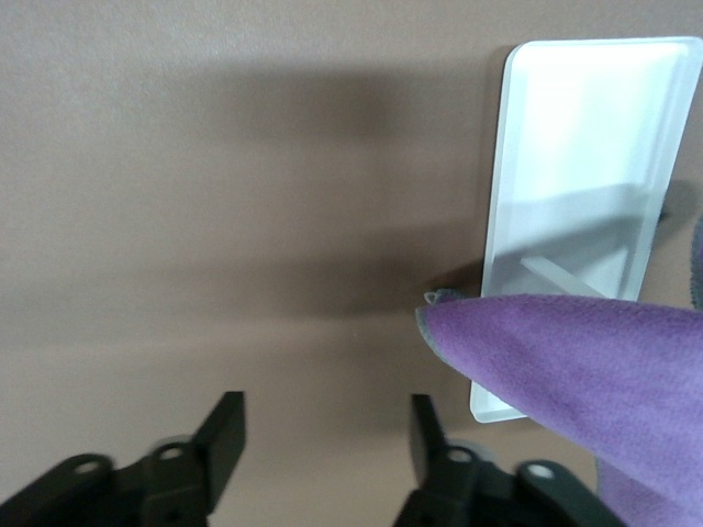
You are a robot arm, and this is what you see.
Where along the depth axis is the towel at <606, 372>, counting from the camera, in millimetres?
164 mm.

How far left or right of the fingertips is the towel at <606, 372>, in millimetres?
108 mm right.

